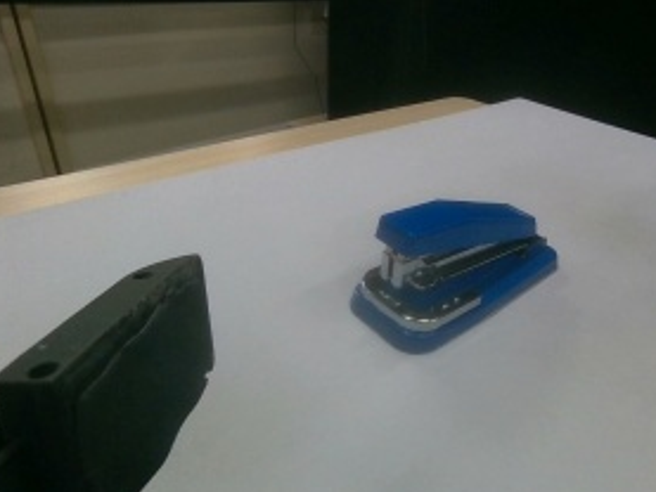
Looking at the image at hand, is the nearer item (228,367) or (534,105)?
(228,367)

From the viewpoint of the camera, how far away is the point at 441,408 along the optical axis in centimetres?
22.0

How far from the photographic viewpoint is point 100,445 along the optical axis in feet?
0.219

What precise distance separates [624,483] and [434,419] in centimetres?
7.7

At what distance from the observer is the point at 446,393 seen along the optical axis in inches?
8.94

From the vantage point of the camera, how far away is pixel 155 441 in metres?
0.078

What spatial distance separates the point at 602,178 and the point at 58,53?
1.339m

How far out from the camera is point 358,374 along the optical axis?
0.783 feet

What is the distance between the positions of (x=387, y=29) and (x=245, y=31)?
0.509 metres

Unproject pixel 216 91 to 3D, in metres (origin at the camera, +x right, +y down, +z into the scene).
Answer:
(-0.341, -0.486, 1.662)

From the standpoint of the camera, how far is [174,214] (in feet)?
1.210

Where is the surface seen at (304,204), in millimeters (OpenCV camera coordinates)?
(-16, -30, 384)

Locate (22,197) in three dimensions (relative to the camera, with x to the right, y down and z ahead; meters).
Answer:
(-0.235, -0.038, 0.431)

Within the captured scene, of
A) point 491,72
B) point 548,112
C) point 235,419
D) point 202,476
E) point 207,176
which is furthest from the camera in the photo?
point 491,72

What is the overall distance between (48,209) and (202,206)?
0.099 m

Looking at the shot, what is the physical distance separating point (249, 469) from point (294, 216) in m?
0.201

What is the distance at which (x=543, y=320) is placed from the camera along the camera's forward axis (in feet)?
0.885

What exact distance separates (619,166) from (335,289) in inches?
13.37

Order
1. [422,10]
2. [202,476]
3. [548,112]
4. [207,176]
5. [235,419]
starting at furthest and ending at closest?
[422,10]
[548,112]
[207,176]
[235,419]
[202,476]

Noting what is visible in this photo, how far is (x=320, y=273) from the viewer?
309mm

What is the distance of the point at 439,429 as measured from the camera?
0.211 meters

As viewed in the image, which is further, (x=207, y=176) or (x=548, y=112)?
(x=548, y=112)

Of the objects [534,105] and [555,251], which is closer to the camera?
[555,251]
